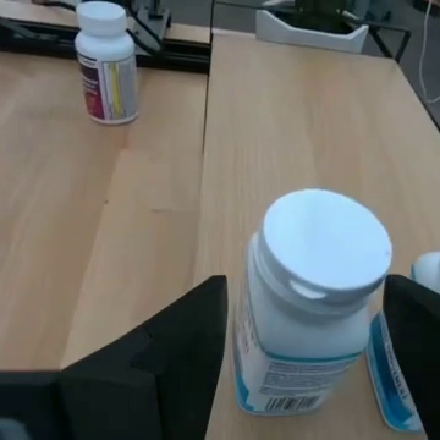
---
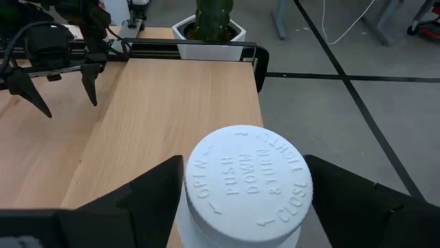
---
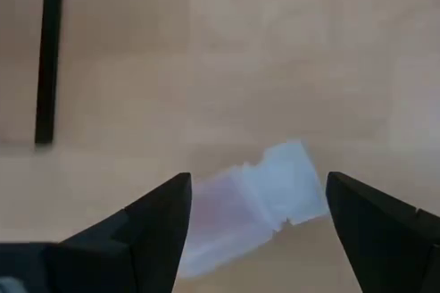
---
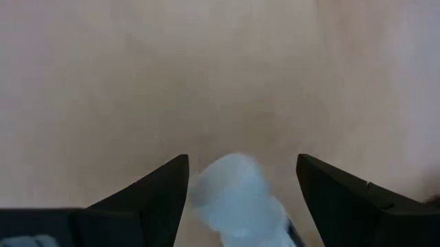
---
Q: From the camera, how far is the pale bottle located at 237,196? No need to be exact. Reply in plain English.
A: About 13 centimeters.
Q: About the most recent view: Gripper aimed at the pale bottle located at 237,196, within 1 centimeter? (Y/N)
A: N.
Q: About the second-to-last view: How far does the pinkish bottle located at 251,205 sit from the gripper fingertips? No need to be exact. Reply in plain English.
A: Looks like 3 centimeters.
